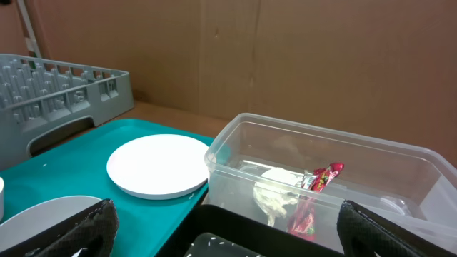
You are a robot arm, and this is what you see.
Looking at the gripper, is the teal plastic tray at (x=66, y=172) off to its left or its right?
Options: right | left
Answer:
left
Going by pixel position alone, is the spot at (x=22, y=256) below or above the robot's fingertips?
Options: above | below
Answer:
below
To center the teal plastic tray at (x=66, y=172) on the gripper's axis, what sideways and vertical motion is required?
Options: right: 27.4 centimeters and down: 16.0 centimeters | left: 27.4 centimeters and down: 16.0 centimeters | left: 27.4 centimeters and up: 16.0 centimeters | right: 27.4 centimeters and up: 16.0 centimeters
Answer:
left: 27.4 centimeters and down: 16.0 centimeters
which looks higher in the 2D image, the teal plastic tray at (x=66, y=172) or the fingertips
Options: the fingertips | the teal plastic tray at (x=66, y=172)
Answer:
the teal plastic tray at (x=66, y=172)
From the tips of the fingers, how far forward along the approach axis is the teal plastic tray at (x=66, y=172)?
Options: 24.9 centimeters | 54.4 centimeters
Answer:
24.9 centimeters
